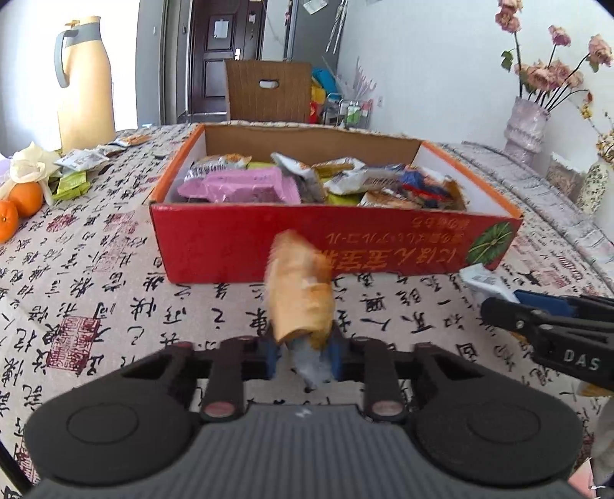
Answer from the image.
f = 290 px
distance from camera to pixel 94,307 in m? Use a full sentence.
The distance from the camera to pixel 94,307 comes out to 0.174 m.
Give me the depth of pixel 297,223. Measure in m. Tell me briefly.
Looking through the camera, pixel 297,223 is about 0.186 m away.
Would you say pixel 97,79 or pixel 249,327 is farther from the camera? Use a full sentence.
Of pixel 97,79 and pixel 249,327, the one sitting further away is pixel 97,79.
